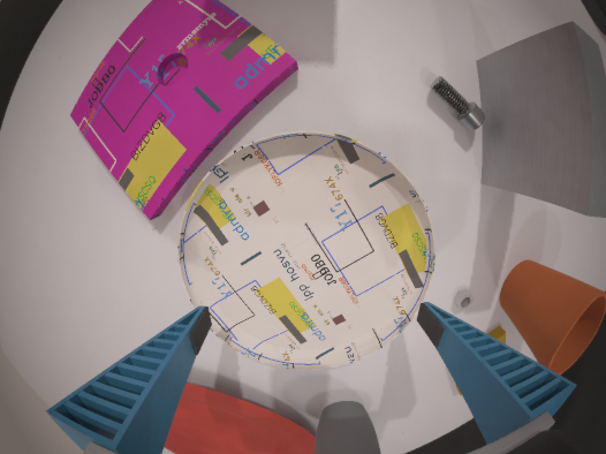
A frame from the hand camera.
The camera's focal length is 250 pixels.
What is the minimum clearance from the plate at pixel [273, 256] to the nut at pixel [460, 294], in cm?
3.4

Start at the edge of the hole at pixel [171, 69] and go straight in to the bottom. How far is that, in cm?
0.7

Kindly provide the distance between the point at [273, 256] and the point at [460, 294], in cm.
12.9

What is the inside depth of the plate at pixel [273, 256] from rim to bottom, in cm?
1.0

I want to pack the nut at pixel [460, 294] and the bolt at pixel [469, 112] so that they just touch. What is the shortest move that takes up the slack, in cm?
10.6

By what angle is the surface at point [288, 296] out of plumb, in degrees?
90

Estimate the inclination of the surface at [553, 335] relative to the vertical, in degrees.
8

